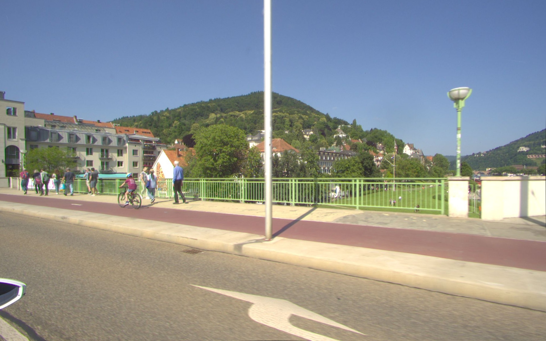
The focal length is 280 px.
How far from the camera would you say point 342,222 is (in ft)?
24.5

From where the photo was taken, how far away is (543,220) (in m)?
7.35

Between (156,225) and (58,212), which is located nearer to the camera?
(156,225)

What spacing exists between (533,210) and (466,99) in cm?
344

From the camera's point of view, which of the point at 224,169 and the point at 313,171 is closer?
the point at 224,169

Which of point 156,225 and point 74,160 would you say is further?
point 74,160

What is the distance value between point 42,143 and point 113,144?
12.8 metres

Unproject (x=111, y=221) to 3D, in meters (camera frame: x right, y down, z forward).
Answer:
(-4.78, 1.29, 8.22)

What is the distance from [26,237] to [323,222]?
7468 millimetres

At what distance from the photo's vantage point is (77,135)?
2357 inches

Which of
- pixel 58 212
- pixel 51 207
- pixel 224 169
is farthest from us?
pixel 224 169

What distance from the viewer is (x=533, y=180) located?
24.9 feet

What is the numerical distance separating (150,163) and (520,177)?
7996cm

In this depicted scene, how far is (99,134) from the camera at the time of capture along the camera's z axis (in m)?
63.7

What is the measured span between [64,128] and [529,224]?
295 ft

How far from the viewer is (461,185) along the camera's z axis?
7.68 m

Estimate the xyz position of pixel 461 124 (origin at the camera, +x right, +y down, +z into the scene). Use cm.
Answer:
(526, -138, 780)

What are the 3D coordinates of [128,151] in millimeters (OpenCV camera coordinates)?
(-34579, -5504, 66841)

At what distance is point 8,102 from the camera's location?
5063 centimetres

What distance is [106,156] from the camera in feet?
210

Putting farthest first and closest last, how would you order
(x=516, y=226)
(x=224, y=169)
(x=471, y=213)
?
(x=224, y=169) > (x=471, y=213) > (x=516, y=226)

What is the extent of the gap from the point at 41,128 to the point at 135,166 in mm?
19027

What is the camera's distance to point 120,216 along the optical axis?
8962 millimetres
